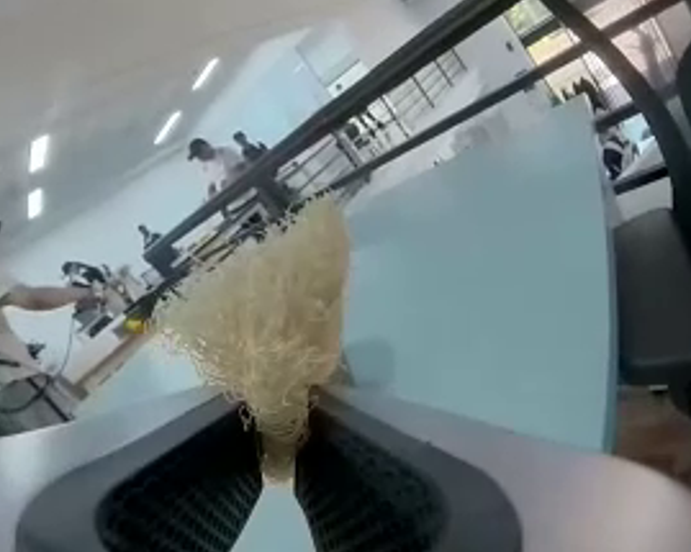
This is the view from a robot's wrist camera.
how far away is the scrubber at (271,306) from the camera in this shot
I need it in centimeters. 9.7 cm.
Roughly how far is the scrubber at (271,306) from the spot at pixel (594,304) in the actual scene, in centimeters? My estimate is 25.2 cm.
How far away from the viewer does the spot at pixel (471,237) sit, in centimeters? Maybe 46.9 cm.
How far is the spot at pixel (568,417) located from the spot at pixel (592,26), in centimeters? ~56.5 cm
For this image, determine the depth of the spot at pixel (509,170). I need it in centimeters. Its depth is about 54.7 cm.
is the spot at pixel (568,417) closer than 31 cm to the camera yes
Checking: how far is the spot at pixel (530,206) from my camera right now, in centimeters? Somewhere near 42.5 cm.
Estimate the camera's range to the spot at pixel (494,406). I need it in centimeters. Somewhere near 25.3 cm.
